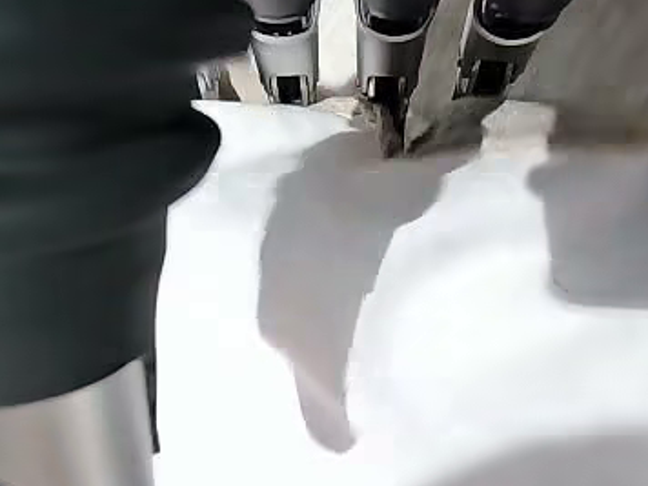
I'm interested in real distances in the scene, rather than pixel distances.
spatial distance the point at (x=88, y=377) to the point at (x=20, y=310) - 1.1 cm
range to the point at (x=88, y=377) - 6.0 cm
the point at (x=142, y=210) z distance from camera - 5.5 cm
the point at (x=13, y=111) distance from lens - 4.6 cm
depth at the point at (x=148, y=259) - 6.1 cm
camera depth of the point at (x=104, y=383) - 6.1 cm
Distance (the point at (x=104, y=383), the point at (x=101, y=93)) - 3.1 cm
dist the point at (x=148, y=259) to the point at (x=142, y=210) - 0.8 cm
